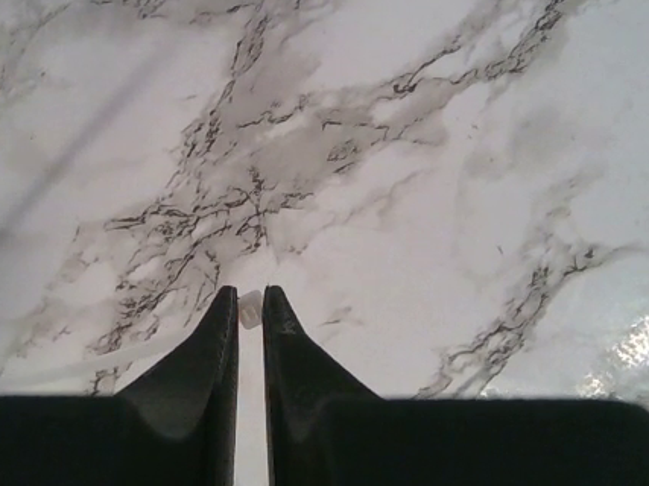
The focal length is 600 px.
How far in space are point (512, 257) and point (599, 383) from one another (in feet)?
0.21

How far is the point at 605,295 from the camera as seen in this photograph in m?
0.26

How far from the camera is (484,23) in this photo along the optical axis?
244 mm

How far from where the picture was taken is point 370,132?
25.6cm

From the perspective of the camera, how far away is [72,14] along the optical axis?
259 mm

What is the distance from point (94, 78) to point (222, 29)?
0.06 m

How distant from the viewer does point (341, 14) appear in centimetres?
24.8

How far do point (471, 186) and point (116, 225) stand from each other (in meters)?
0.16

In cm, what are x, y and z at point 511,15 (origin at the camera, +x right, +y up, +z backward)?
(7.4, 9.0, -24.3)

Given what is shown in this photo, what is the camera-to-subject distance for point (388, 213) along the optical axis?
10.26 inches

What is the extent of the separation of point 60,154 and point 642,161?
0.25m

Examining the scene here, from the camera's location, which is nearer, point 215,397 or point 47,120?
point 215,397

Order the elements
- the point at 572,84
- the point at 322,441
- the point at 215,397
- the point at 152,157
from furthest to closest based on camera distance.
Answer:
the point at 152,157, the point at 572,84, the point at 215,397, the point at 322,441

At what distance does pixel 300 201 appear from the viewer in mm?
263

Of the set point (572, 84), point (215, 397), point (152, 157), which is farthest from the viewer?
point (152, 157)

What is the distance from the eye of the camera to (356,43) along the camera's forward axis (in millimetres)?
250

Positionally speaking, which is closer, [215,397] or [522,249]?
[215,397]

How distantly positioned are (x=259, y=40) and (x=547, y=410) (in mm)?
242

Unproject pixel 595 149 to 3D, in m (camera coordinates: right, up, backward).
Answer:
(0.107, 0.038, -0.248)

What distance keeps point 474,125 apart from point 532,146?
0.080ft

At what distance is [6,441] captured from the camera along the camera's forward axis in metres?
0.03

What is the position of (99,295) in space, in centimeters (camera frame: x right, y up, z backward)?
(-10.9, -2.5, -28.1)

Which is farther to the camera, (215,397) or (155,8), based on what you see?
(155,8)
